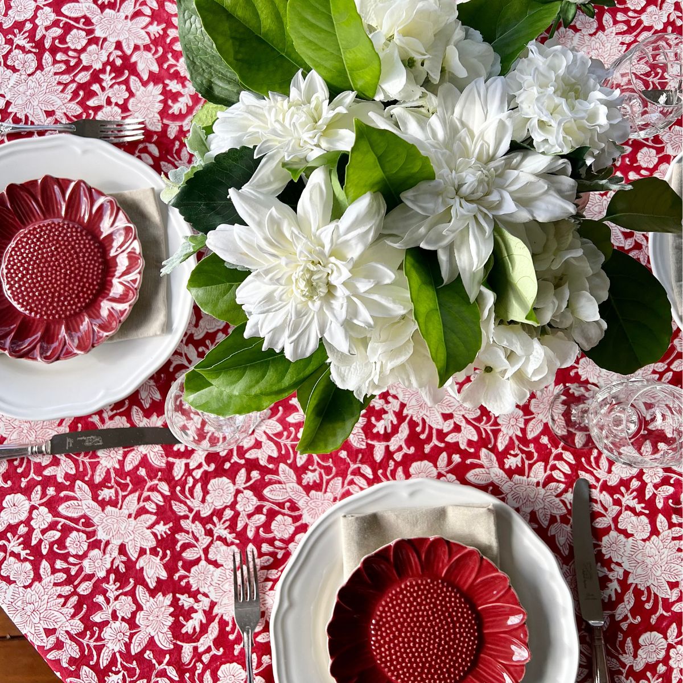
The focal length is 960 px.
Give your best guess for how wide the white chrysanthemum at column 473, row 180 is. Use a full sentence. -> The white chrysanthemum at column 473, row 180 measures 5.4 inches across.
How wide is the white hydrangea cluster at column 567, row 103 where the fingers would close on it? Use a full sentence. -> To fit around the white hydrangea cluster at column 567, row 103, the fingers should spread 3.4 inches.
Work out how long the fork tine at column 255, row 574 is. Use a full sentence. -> Along its longest axis, the fork tine at column 255, row 574 measures 2.0 inches.
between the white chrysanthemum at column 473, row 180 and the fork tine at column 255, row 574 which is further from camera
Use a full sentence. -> Checking the white chrysanthemum at column 473, row 180 against the fork tine at column 255, row 574, the farther from the camera turns out to be the fork tine.
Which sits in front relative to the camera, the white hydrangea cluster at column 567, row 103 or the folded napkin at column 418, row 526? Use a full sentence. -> When the white hydrangea cluster at column 567, row 103 and the folded napkin at column 418, row 526 are compared by distance to the camera, the closer is the white hydrangea cluster.
